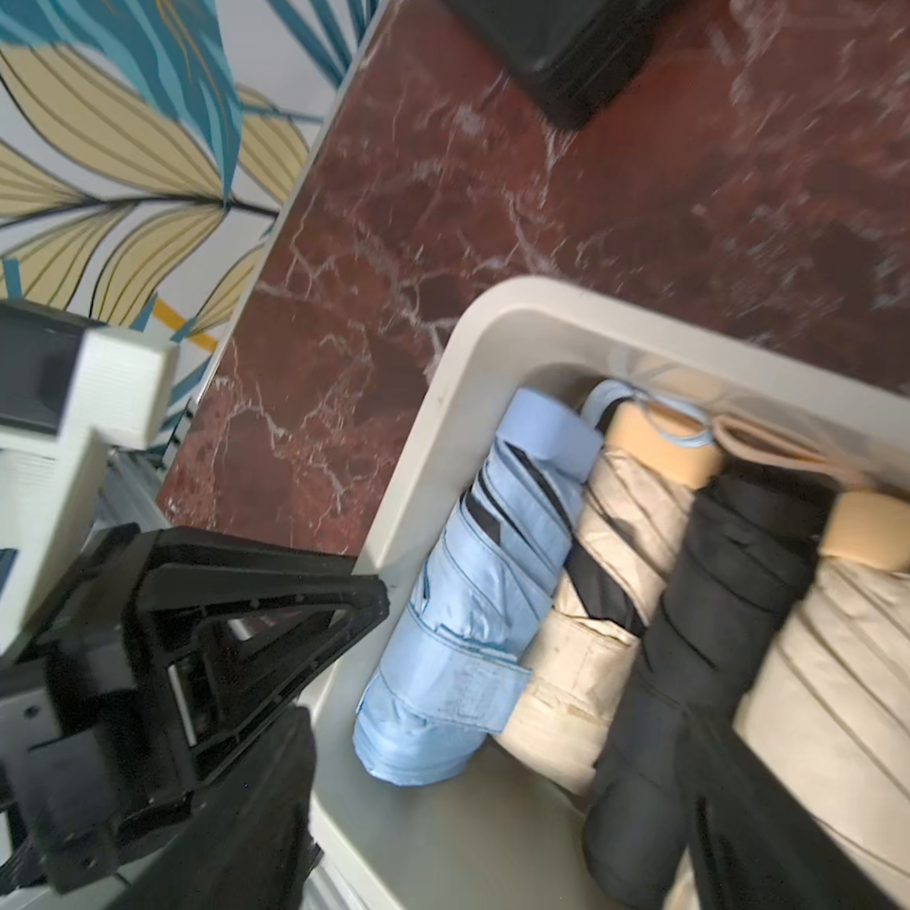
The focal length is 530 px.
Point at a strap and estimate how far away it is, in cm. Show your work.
Position in the image: (459, 681)
Edge pixels: (388, 646), (513, 710)
Size in pixels = sqrt((513 - 388)**2 + (710 - 646)**2) = 140 px
Real size ~ 6.0 cm
Distance from the camera = focal length * real size / size in pixels = 530 * 6.0 / 140 = 22.7 cm
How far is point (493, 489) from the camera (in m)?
0.217
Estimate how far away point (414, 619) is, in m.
0.217
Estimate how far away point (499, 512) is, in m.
0.214
